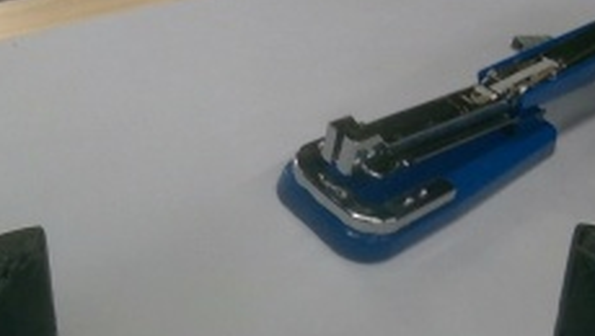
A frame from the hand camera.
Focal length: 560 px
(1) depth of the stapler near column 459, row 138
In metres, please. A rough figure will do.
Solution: Maybe 0.23 m.
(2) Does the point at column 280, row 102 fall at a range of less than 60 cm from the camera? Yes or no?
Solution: yes
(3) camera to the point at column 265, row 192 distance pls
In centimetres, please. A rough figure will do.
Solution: Approximately 23 cm.
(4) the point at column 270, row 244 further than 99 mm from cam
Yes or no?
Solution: yes
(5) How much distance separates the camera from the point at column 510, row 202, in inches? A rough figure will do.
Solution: 10 in or so.
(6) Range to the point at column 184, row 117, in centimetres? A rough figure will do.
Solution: Looks like 26 cm.
